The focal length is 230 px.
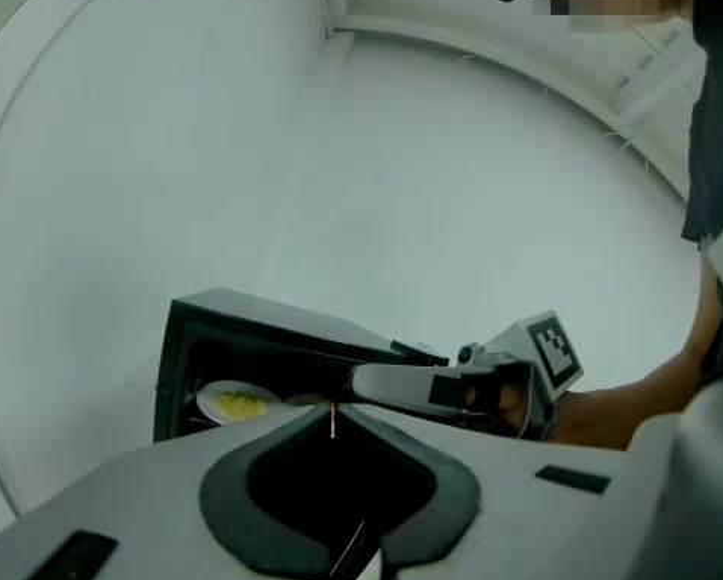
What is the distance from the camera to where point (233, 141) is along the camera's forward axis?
64.9 centimetres

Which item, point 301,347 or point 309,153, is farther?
point 309,153

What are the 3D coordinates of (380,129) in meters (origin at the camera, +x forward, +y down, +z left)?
(1.011, -0.797, -0.112)

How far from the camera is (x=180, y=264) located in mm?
573

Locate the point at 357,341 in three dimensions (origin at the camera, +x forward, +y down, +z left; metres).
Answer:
(0.349, 0.080, 0.005)

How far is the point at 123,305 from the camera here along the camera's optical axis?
0.40 meters

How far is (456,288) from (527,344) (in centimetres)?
89.1

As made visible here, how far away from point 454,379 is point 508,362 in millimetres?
42

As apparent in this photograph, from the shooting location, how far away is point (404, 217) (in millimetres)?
997

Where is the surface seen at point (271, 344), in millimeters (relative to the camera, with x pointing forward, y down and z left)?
(259, 67, 109)

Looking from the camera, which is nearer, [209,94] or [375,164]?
[209,94]

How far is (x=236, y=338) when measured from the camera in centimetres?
24.0

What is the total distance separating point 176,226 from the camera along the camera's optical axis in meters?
0.52

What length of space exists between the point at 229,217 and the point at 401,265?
0.72 metres

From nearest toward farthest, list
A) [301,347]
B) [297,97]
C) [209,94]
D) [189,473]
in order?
[189,473], [301,347], [209,94], [297,97]

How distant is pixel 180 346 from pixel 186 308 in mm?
46

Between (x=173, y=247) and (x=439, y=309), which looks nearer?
(x=173, y=247)

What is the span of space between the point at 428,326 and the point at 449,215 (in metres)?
0.51

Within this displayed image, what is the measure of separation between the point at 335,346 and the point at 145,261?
1.887ft

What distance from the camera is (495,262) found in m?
1.00

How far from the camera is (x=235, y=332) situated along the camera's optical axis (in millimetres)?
239

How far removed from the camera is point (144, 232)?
16.78 inches

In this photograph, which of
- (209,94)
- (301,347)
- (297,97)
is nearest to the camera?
(301,347)
